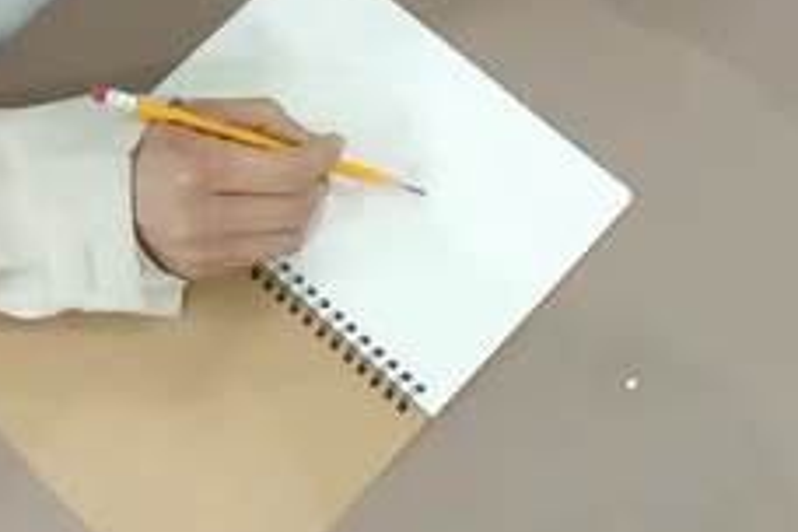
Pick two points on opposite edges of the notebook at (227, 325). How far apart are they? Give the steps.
True size ≈ 28.1 cm
Edges: (60, 498), (476, 69)
Apparent size = √((476 − 60)² + (498 − 69)²) = 598 px
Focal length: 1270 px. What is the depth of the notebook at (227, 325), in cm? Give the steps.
Distance from the camera = focal length × true size ÷ apparent size = 1270 × 28.1 ÷ 598 = 59.7 cm
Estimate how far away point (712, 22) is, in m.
0.611
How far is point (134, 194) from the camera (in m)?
0.526
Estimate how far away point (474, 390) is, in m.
0.558
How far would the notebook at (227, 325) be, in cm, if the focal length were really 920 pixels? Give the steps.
Distance from the camera = focal length × true size ÷ apparent size = 920 × 28.1 ÷ 598 = 43.2 cm
